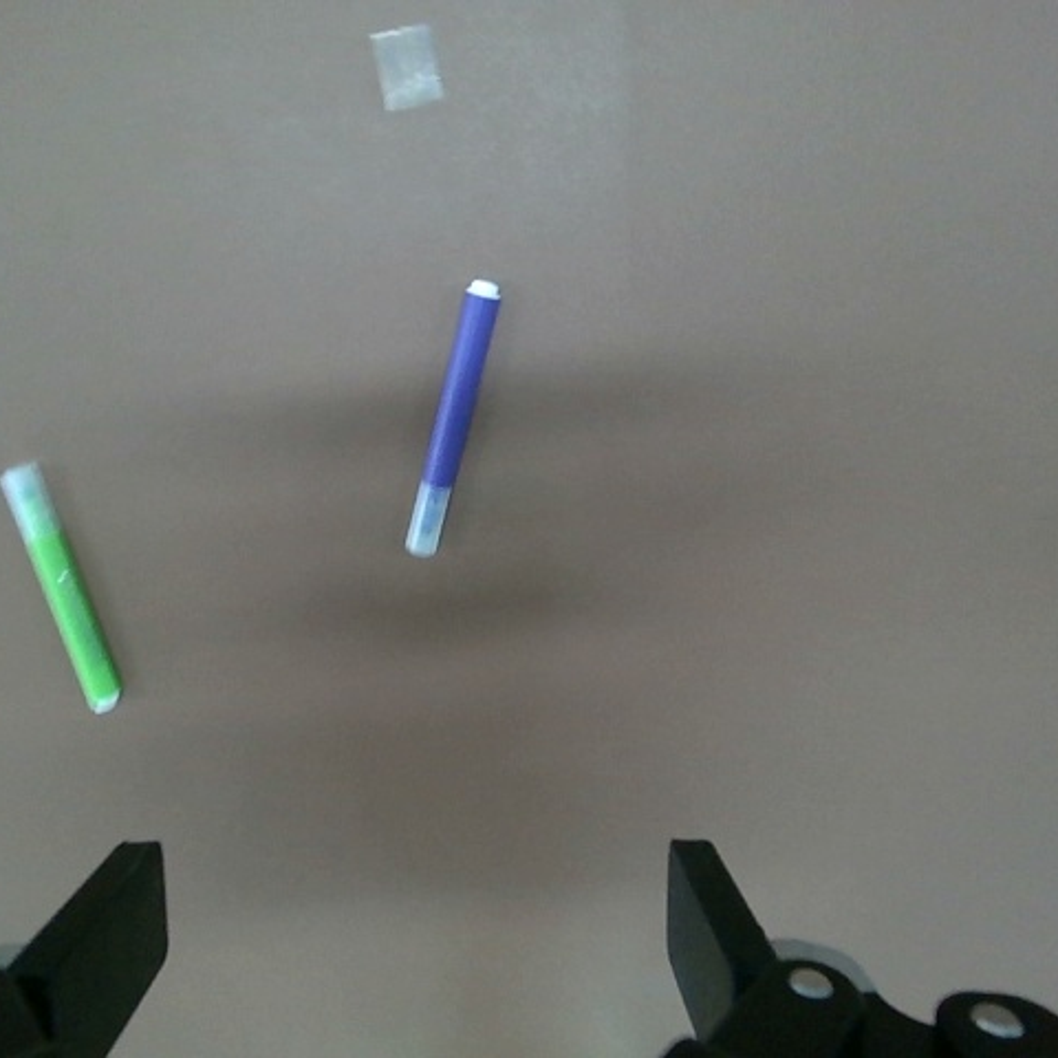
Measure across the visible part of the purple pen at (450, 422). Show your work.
Actual span: about 13.6 cm
Edge pixels: (417, 556), (486, 280)
Apparent span = sqrt((486 - 417)^2 + (556 - 280)^2) = 284 px
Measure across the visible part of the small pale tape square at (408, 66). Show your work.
Actual span: about 2.4 cm
Edge pixels: (379, 73), (435, 61)
Apparent span = sqrt((435 - 379)^2 + (73 - 61)^2) = 57 px
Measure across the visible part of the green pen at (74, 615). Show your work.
Actual span: about 13.5 cm
Edge pixels: (16, 466), (110, 708)
Apparent span = sqrt((110 - 16)^2 + (708 - 466)^2) = 260 px
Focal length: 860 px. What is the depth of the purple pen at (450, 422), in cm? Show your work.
Depth = focal length * actual span / apparent span = 860 * 13.6 / 284 = 41.2 cm
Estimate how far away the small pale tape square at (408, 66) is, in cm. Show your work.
Depth = focal length * actual span / apparent span = 860 * 2.4 / 57 = 36.2 cm
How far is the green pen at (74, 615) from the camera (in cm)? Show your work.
Depth = focal length * actual span / apparent span = 860 * 13.5 / 260 = 44.7 cm
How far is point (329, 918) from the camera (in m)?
0.503
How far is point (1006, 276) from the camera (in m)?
0.382
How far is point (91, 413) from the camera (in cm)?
40.6
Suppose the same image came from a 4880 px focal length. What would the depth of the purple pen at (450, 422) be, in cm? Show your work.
Depth = focal length * actual span / apparent span = 4880 * 13.6 / 284 = 233.7 cm
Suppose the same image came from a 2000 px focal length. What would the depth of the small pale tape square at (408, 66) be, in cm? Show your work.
Depth = focal length * actual span / apparent span = 2000 * 2.4 / 57 = 84.2 cm
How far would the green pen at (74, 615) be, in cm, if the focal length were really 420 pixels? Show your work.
Depth = focal length * actual span / apparent span = 420 * 13.5 / 260 = 21.8 cm
